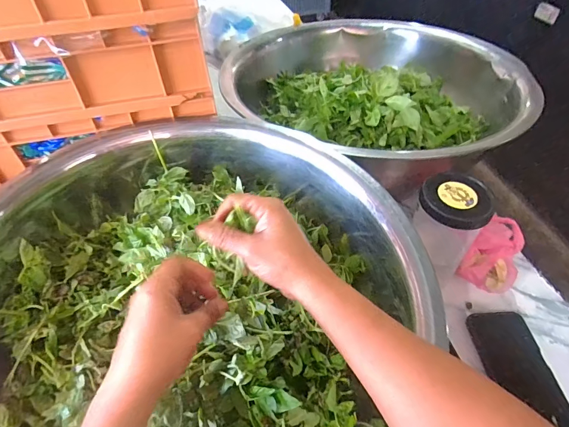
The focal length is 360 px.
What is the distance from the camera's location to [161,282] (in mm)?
300

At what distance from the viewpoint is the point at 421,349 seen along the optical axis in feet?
0.95

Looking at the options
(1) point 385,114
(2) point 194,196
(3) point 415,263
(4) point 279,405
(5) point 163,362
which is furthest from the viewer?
(1) point 385,114

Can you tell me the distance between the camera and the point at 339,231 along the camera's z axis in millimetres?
547

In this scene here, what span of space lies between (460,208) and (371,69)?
593 mm

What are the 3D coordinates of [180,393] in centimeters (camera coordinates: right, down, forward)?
(-10.1, 17.5, 35.0)

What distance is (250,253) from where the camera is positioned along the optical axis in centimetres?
31.2

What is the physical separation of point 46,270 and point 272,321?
0.30 meters

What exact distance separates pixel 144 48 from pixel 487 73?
2.296 ft

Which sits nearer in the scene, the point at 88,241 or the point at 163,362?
the point at 163,362

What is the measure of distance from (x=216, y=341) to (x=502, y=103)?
2.383 ft

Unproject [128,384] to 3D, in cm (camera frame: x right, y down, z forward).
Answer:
(-11.3, 12.4, 26.2)

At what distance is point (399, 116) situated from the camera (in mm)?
640

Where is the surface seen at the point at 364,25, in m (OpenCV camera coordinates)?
(0.206, -0.484, 0.930)

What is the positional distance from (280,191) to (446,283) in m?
0.30

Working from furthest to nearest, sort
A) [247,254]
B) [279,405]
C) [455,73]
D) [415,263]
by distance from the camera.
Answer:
[455,73] → [415,263] → [279,405] → [247,254]

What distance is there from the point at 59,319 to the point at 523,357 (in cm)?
60.1

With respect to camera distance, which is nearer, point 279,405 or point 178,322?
point 178,322

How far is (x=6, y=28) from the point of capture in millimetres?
429

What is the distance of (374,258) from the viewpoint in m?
0.49

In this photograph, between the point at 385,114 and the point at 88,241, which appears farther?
the point at 385,114

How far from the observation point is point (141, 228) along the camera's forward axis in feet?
1.54

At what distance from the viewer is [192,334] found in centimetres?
29.9
